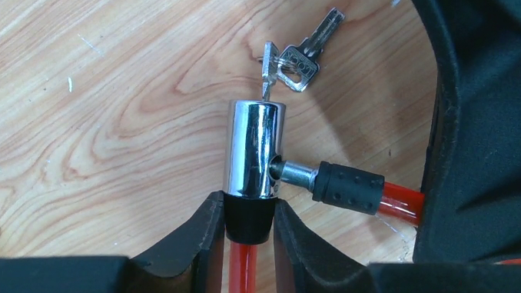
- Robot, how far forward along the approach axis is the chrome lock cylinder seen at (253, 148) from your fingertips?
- 0.7 centimetres.
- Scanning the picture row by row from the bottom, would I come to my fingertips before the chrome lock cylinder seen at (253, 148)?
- Yes.
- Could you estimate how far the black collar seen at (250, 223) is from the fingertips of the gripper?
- 1.4 centimetres.
